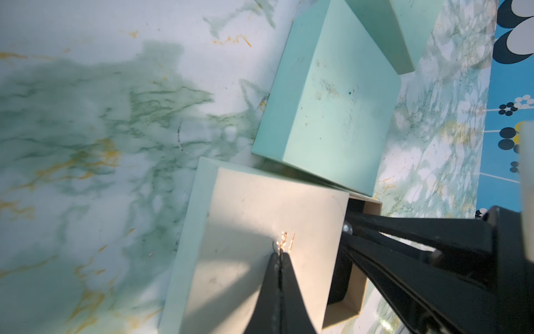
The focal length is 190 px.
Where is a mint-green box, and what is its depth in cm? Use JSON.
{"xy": [332, 99], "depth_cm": 10.8}
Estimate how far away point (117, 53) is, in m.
0.08
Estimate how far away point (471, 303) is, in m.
0.09
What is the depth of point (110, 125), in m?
0.08
